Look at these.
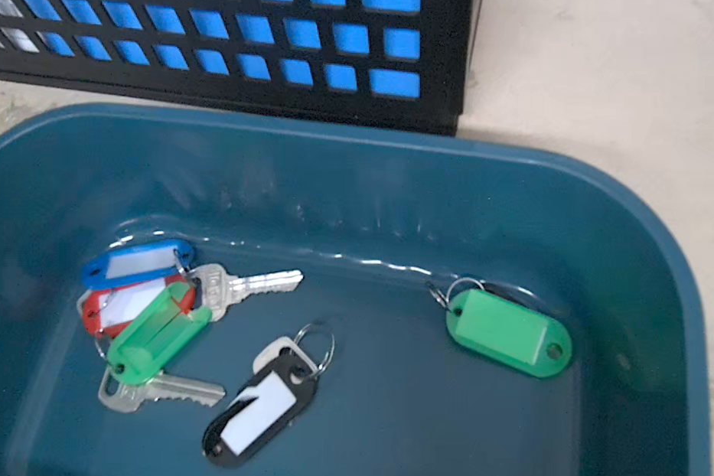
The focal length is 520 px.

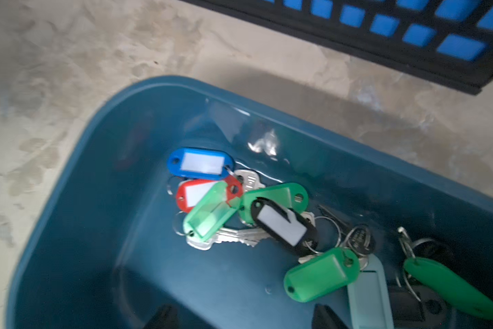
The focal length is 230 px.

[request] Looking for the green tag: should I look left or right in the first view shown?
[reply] Right.
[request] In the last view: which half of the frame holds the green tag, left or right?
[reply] Right.
